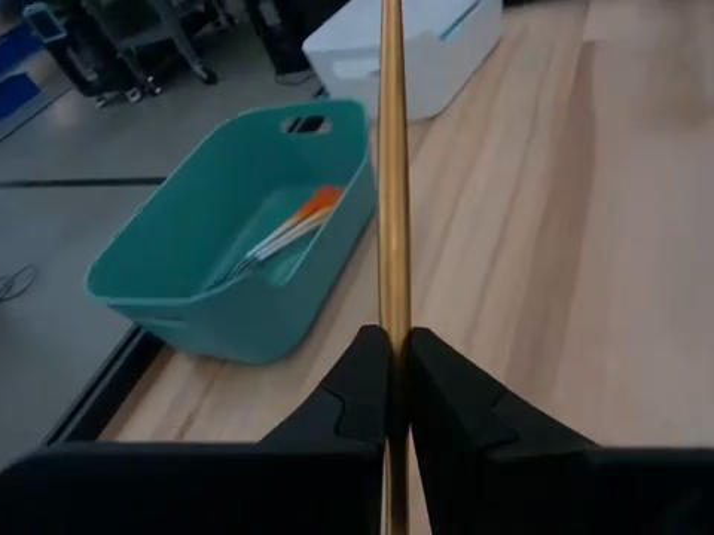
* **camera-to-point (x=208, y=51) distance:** 147.4 in
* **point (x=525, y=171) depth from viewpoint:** 14.0 in
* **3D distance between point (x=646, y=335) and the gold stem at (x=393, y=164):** 7.8 in
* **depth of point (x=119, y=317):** 70.9 in
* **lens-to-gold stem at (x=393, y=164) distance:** 4.3 in
